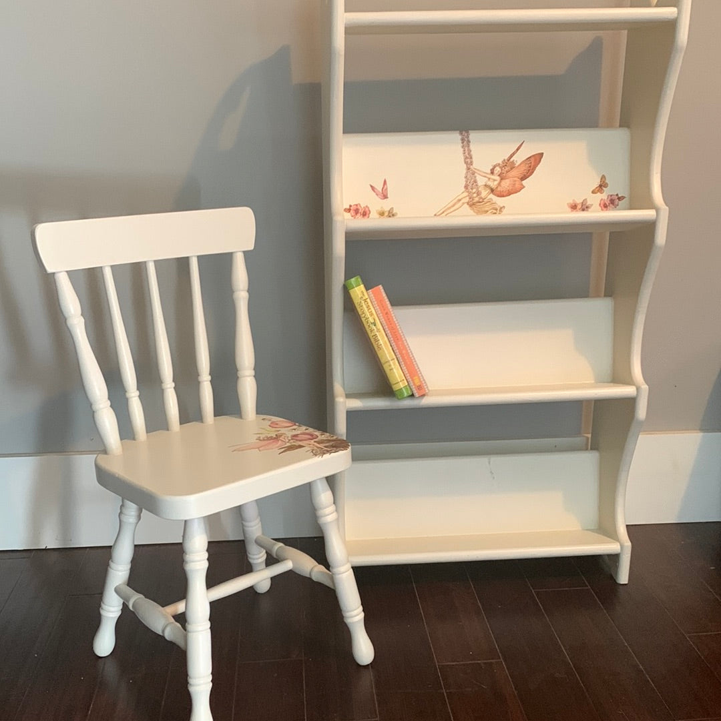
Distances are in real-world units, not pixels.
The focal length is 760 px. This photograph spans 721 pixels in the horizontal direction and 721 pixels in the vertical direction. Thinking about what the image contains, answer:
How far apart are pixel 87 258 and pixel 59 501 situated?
747mm

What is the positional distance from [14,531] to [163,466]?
78 centimetres

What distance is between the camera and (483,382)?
63.1 inches

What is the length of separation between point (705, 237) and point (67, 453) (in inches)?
61.6

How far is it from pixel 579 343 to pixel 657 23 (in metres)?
0.63

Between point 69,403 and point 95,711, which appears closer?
point 95,711

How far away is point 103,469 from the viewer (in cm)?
126

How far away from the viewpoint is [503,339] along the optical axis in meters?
1.60

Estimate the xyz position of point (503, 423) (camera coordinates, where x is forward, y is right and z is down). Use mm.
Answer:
(1812, 341, 150)

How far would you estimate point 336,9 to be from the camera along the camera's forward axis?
1.25 meters

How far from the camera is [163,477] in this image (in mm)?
1201

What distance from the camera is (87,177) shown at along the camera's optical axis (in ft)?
5.34

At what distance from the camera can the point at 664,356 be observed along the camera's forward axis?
182 cm

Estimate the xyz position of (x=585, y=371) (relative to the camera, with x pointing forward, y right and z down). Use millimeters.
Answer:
(1625, 482, 23)

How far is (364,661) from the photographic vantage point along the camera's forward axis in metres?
1.37

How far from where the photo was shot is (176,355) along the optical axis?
5.69 ft

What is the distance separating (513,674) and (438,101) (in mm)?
1159

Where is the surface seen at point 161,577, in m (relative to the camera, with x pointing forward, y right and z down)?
(1.68, -0.44, 0.48)

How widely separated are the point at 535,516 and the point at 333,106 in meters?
0.98

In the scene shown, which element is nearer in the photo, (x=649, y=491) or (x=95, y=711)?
(x=95, y=711)

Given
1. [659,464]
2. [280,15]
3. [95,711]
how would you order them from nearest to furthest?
[95,711] → [280,15] → [659,464]

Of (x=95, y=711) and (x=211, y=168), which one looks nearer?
(x=95, y=711)

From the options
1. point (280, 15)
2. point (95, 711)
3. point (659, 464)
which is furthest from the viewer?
point (659, 464)
